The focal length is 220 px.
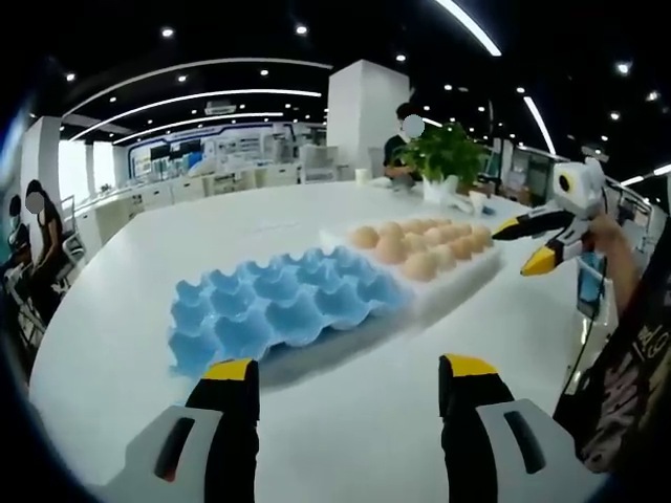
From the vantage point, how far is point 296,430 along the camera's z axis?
11.4cm

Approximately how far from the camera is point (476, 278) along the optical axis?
0.28m

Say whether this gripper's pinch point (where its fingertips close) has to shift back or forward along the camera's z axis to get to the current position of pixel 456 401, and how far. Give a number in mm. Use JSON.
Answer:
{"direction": "back", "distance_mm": 63}

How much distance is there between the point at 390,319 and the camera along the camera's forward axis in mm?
225

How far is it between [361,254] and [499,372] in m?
0.22

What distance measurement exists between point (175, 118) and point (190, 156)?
11.254 ft

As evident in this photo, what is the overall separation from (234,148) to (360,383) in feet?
20.07

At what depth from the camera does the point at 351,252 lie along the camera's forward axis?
0.997 feet

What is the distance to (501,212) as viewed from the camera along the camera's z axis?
2.591 ft

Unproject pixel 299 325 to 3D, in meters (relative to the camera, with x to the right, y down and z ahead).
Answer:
(-0.038, 0.061, 0.183)

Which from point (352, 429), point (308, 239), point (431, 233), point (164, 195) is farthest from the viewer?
point (164, 195)

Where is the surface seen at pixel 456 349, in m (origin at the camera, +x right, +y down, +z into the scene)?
(0.110, 0.091, 0.180)

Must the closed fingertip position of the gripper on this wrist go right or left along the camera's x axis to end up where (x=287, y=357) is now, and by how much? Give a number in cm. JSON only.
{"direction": "left", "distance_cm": 4.5}

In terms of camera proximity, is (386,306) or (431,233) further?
(431,233)

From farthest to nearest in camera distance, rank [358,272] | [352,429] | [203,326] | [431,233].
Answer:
1. [431,233]
2. [358,272]
3. [203,326]
4. [352,429]

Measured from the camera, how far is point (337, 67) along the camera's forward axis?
2848 mm

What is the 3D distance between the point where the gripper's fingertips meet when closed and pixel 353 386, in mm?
60

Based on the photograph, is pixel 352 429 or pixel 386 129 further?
pixel 386 129

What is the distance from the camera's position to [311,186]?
1019mm

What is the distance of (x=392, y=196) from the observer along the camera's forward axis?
0.84 m

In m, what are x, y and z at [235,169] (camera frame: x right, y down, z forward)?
(-1.390, -1.110, 2.470)

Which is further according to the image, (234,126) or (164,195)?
(234,126)

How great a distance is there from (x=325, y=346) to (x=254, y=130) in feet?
20.07

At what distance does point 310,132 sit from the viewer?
5.13 m

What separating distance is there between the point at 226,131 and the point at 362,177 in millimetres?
5452

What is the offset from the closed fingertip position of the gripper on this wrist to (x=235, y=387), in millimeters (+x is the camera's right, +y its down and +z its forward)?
(-44, 7, -49)

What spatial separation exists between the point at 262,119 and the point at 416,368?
6.22 metres
